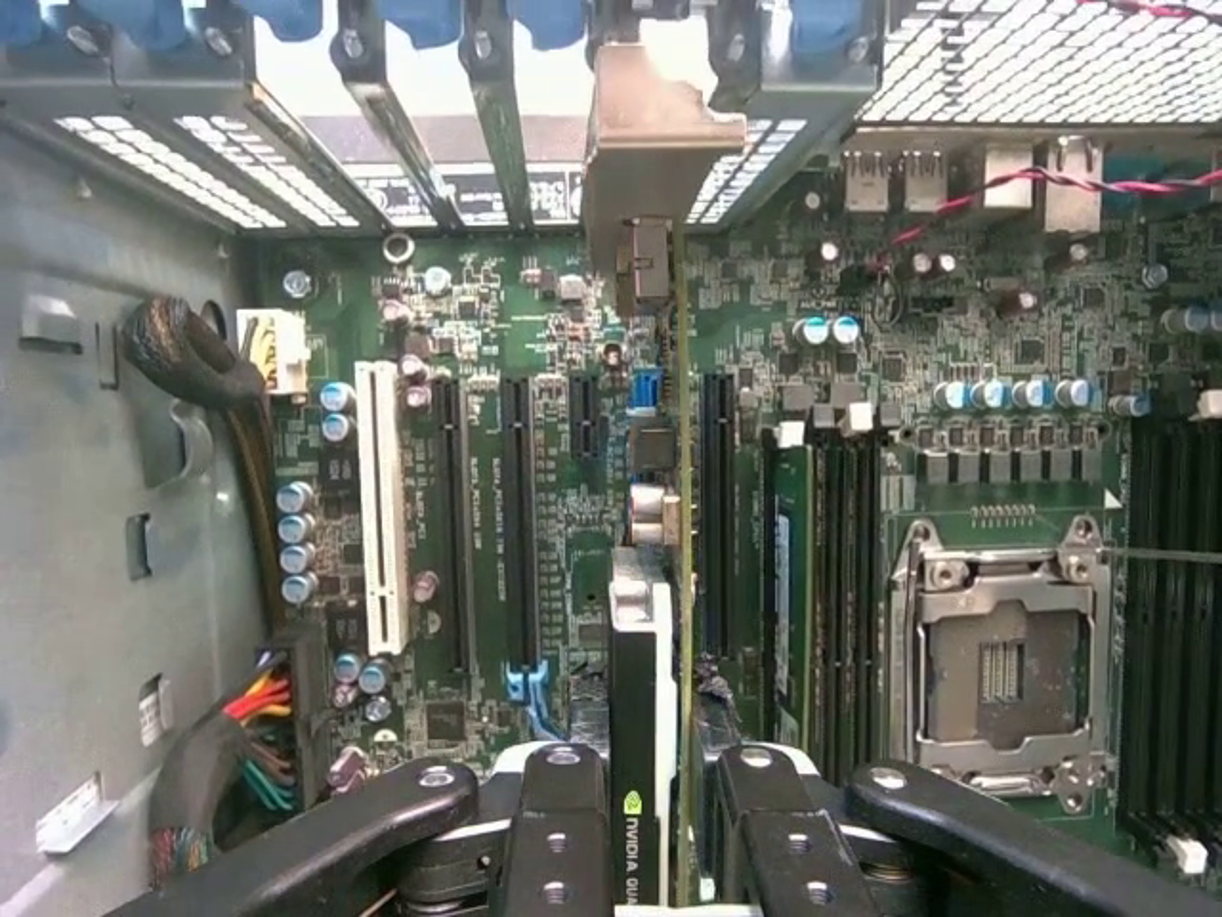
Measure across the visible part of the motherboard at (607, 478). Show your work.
Actual span ≈ 27.7 cm
Opposite edges: (276, 447), (1132, 527)
Span in pixels = √((1132 − 276)² + (527 − 447)²) = 860 px
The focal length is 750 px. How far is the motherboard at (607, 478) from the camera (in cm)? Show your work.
Distance = focal length × actual span ÷ span in pixels = 750 × 27.7 ÷ 860 = 24.2 cm
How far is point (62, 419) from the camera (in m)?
0.145
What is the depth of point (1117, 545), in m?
0.247
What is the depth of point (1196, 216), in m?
0.243
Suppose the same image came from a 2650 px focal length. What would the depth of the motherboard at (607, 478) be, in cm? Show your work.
Distance = focal length × actual span ÷ span in pixels = 2650 × 27.7 ÷ 860 = 85.4 cm
